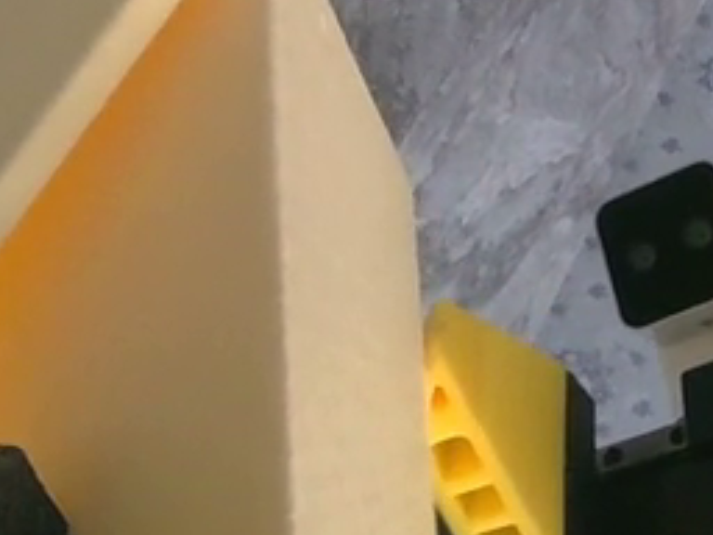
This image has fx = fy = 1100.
real distance pixel column 90, row 282 to pixel column 37, row 332 - 0.7 cm
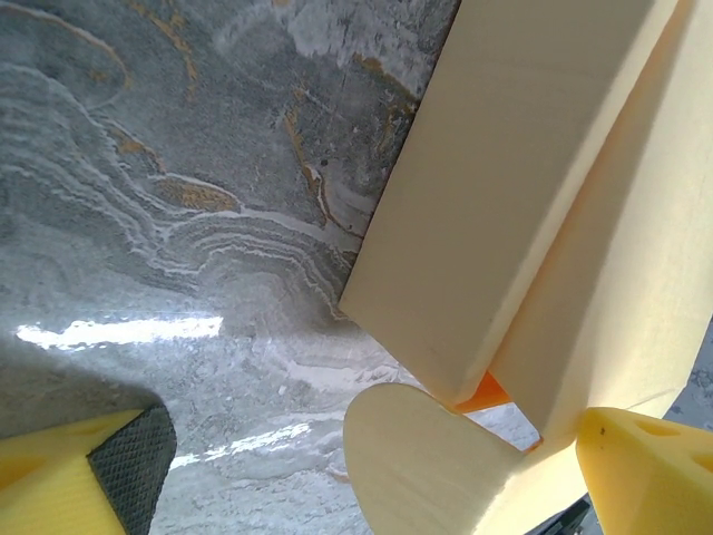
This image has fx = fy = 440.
real distance pixel column 535, row 371 to pixel column 128, row 192 - 8.0 cm
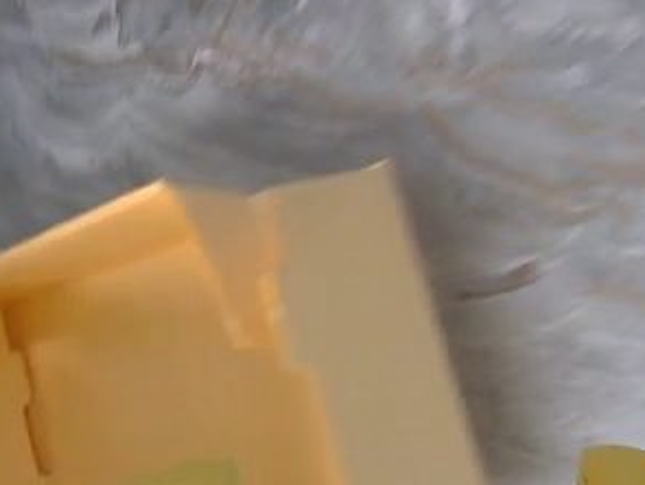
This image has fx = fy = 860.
real distance pixel column 425, row 418 to pixel column 528, row 433 - 4.6 cm
